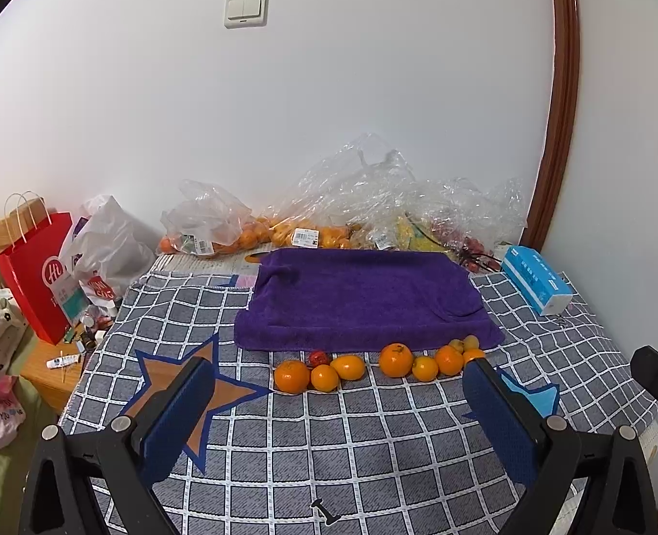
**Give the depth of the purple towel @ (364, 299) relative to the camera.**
approx. 48.0 cm

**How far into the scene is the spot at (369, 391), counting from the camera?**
approx. 33.0 cm

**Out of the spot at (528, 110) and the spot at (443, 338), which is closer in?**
the spot at (443, 338)

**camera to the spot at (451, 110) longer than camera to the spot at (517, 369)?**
yes

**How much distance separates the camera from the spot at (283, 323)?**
approx. 38.9 cm

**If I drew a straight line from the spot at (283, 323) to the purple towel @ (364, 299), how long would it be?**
approx. 15.1 cm

